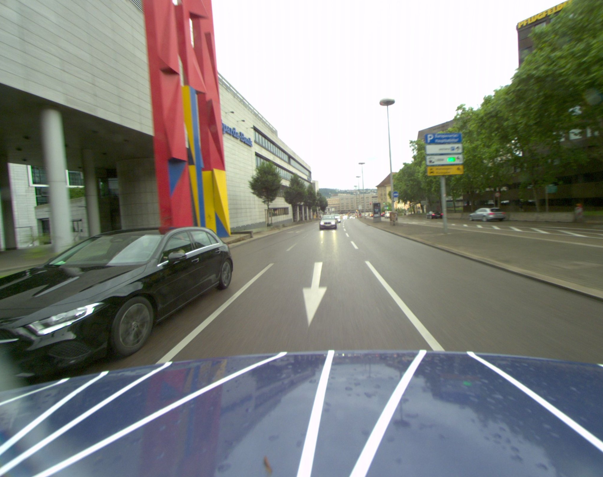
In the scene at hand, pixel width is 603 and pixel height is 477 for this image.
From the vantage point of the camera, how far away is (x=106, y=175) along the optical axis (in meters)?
31.1

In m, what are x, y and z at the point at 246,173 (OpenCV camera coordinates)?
(-6.70, -8.18, 34.38)

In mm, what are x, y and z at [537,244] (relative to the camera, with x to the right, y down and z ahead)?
(8117, 220, 8481)

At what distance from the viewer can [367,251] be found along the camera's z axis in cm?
1099

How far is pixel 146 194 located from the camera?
26331mm

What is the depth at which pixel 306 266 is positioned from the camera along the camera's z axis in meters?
8.83

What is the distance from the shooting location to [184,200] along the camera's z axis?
12841 millimetres

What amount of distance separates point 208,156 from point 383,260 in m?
12.2

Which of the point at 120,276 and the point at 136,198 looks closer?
the point at 120,276

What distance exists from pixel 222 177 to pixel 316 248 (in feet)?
24.4

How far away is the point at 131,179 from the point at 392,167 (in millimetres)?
24067

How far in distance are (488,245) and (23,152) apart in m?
30.8

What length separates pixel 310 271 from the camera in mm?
8028

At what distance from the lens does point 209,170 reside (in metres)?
16.3

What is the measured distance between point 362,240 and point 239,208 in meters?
20.1

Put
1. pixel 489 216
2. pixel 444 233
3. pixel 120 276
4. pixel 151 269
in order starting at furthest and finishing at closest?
1. pixel 489 216
2. pixel 444 233
3. pixel 151 269
4. pixel 120 276

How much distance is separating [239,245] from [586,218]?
86.3 feet

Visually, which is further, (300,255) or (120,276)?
(300,255)

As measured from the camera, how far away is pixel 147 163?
26.1 meters

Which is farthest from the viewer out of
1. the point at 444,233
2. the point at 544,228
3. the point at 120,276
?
the point at 544,228

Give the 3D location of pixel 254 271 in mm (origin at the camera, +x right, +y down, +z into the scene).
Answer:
(-1329, 962, 8405)

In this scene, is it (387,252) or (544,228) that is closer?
(387,252)

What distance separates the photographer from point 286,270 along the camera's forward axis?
8.33 metres
